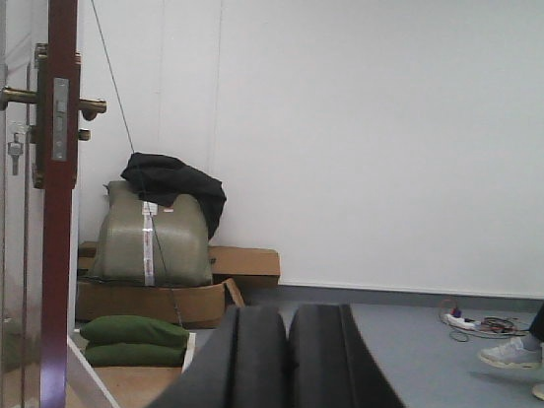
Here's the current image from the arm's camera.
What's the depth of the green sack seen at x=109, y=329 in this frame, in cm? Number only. 213.1
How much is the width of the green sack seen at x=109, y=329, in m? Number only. 0.114
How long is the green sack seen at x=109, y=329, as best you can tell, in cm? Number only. 44.9
